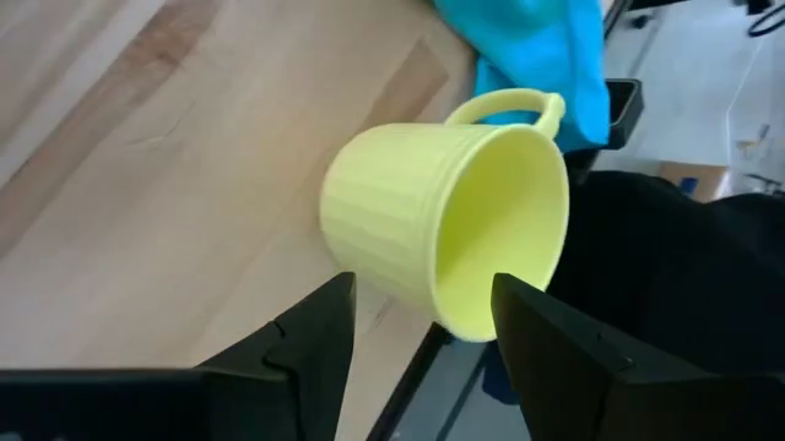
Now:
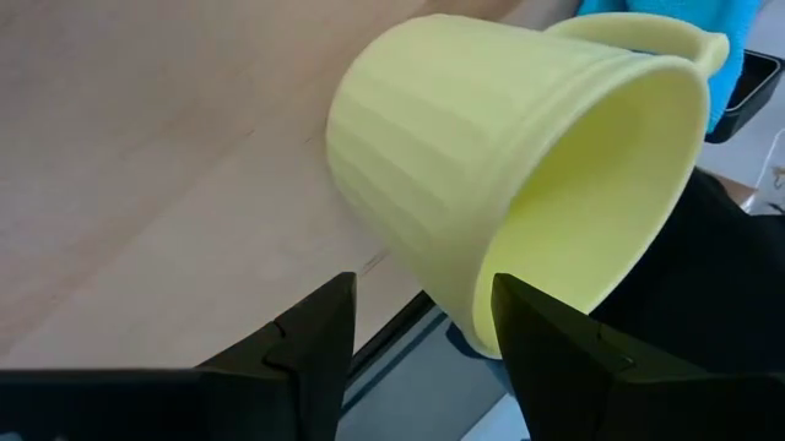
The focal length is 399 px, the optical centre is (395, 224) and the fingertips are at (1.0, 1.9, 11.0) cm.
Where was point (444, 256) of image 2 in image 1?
[415, 278]
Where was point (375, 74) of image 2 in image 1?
[343, 176]
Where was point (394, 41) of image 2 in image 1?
[351, 152]
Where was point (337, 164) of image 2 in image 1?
[332, 243]
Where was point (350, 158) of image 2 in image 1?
[337, 235]
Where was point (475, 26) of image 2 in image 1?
[399, 129]
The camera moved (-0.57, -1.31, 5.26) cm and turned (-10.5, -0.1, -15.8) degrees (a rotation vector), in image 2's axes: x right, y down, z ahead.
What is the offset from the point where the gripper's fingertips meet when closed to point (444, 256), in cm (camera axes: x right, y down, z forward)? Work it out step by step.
Match in image 1: (415, 278)
Lens distortion: small
With the camera's turn undone = (415, 278) rotated by (10.5, 0.1, 15.8) degrees = (410, 209)
Parallax in y = 209 - 256 = -47 px
Pixels from centre = 209 - 224 = -15 px
Depth = (focal length * move down - pixels from centre * move ahead) / parallax = (399 * (-1.31) - (-15) * 5.26) / (-47) = (-522.69 - (-78.9)) / (-47) = -443.79 / (-47) = 9.4 cm
Right of the camera = (x - centre x) * depth / focal length = (444 - 395) * 9.4 / 399 = 1.2 cm
Down from the camera = (y - centre y) * depth / focal length = (256 - 224) * 9.4 / 399 = 0.8 cm
Offset = (right, down, depth) - fingertips = (1.2, 0.8, 9.4) - (1.0, 1.9, 11.0) = (0.2, -1.1, -1.6) cm
If I closed now, would that point be between the fingertips? maybe
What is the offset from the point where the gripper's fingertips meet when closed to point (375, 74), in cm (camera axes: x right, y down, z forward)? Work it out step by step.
Match in image 1: (343, 176)
Lens distortion: small, but the point shifts too little to triangulate reliably
Depth by eye: about 12.5 cm
Right of the camera = (x - centre x) * depth / focal length = (375 - 395) * 12.5 / 399 = -0.6 cm
Down from the camera = (y - centre y) * depth / focal length = (74 - 224) * 12.5 / 399 = -4.7 cm
Offset = (right, down, depth) - fingertips = (-0.6, -4.7, 12.5) - (1.0, 1.9, 11.0) = (-1.6, -6.6, 1.5) cm
If I closed now, would that point be between the fingertips? no
